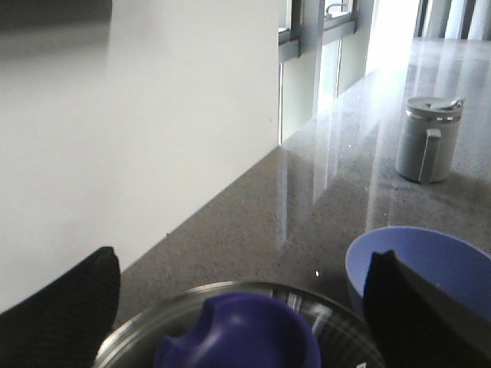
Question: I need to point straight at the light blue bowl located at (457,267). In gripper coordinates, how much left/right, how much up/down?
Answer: Right 23 centimetres / down 17 centimetres

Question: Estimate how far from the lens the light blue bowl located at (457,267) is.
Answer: 41 centimetres

